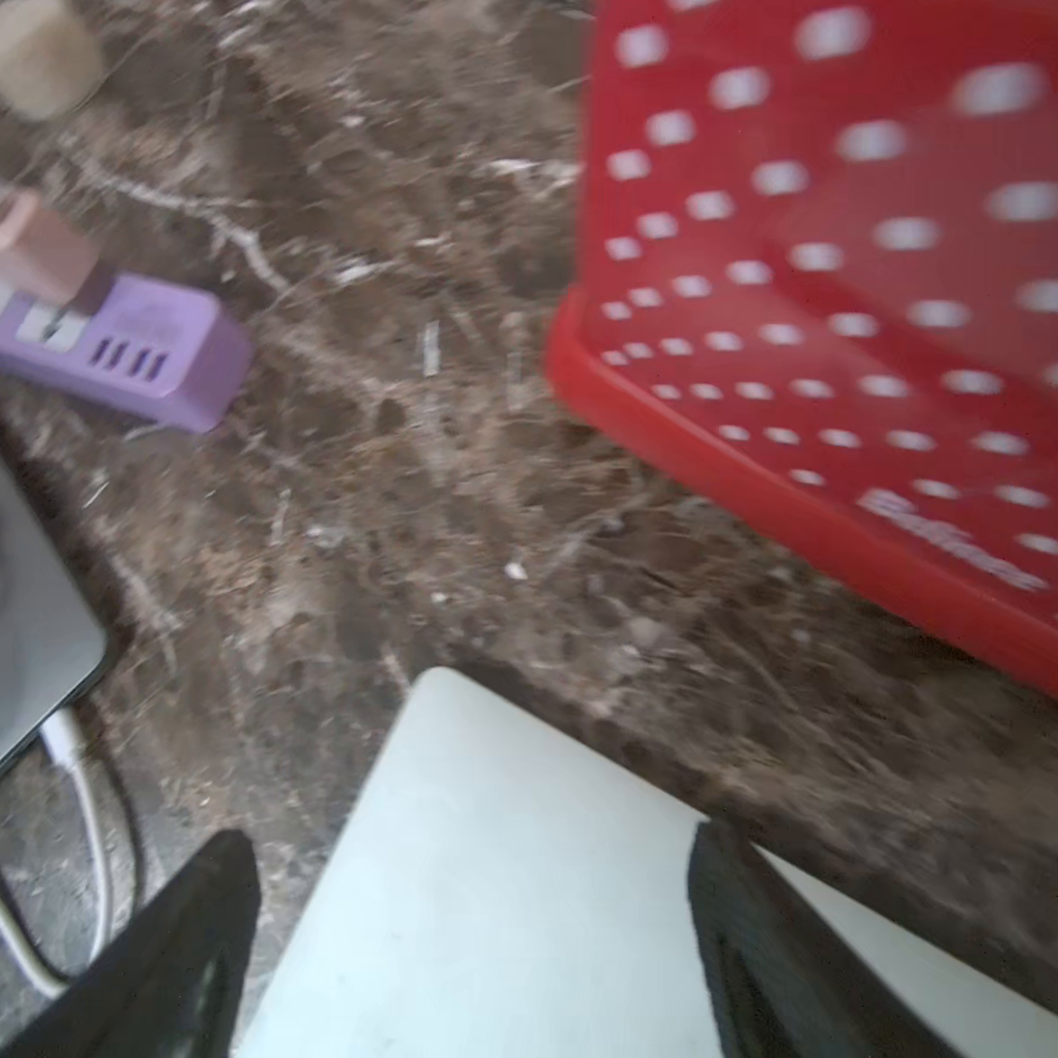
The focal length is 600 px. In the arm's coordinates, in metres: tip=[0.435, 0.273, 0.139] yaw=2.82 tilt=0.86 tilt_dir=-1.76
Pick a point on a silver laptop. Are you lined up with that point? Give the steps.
Silver laptop: pixel (499, 912)
Where the gripper would land, going straight down: (521, 818)
Error right in the image ≈ -0.007 m
Error up in the image ≈ -0.026 m
Image right, in the arm's axes = (cos(yaw), sin(yaw)) = (cos(2.82), sin(2.82)) = (-0.949, 0.316)
Image up, in the arm's axes = (-sin(yaw), cos(yaw)) = (-0.316, -0.949)
Move = error right × image right + error up × image up = -0.007 × (-0.949, 0.316) + (-0.026) × (-0.316, -0.949) = (0.015, 0.022) m
Target = tip + move = (0.435, 0.273) + (0.015, 0.022) = (0.450, 0.295) m
Distance to move = √(0.015² + 0.022²) = 0.027 m
Lined up (within 0.02 m)? 0.027 ≥ 0.02, so no
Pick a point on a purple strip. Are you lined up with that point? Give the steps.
Purple strip: pixel (162, 362)
Where the gripper would land, going straight down: (521, 818)
Error right in the image ≈ -0.148 m
Error up in the image ≈ 0.162 m
Image right, in the arm's axes = (cos(yaw), sin(yaw)) = (cos(2.82), sin(2.82)) = (-0.949, 0.316)
Image up, in the arm's axes = (-sin(yaw), cos(yaw)) = (-0.316, -0.949)
Move = error right × image right + error up × image up = -0.148 × (-0.949, 0.316) + 0.162 × (-0.316, -0.949) = (0.089, -0.201) m
Target = tip + move = (0.435, 0.273) + (0.089, -0.201) = (0.524, 0.072) m
Distance to move = √(0.089² + (-0.201)²) = 0.220 m
Lined up (within 0.02 m)? 0.220 ≥ 0.02, so no
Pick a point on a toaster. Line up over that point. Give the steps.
Toaster: pixel (965, 305)
Where the gripper would land, going straight down: (521, 818)
Error right in the image ≈ 0.090 m
Error up in the image ≈ 0.086 m
Image right, in the arm's axes = (cos(yaw), sin(yaw)) = (cos(2.82), sin(2.82)) = (-0.949, 0.316)
Image up, in the arm's axes = (-sin(yaw), cos(yaw)) = (-0.316, -0.949)
Move = error right × image right + error up × image up = 0.090 × (-0.949, 0.316) + 0.086 × (-0.316, -0.949) = (-0.113, -0.053) m
Target = tip + move = (0.435, 0.273) + (-0.113, -0.053) = (0.322, 0.220) m
Distance to move = √((-0.113)² + (-0.053)²) = 0.125 m
Lined up before moving (within 0.02 m)? 0.125 ≥ 0.02, so no
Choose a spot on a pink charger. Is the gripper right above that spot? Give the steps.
Pink charger: pixel (31, 245)
Where the gripper would land, going straight down: (521, 818)
Error right in the image ≈ -0.184 m
Error up in the image ≈ 0.189 m
Image right, in the arm's axes = (cos(yaw), sin(yaw)) = (cos(2.82), sin(2.82)) = (-0.949, 0.316)
Image up, in the arm's axes = (-sin(yaw), cos(yaw)) = (-0.316, -0.949)
Move = error right × image right + error up × image up = -0.184 × (-0.949, 0.316) + 0.189 × (-0.316, -0.949) = (0.115, -0.238) m
Target = tip + move = (0.435, 0.273) + (0.115, -0.238) = (0.550, 0.035) m
Distance to move = √(0.115² + (-0.238)²) = 0.264 m
Lined up (within 0.02 m)? 0.264 ≥ 0.02, so no
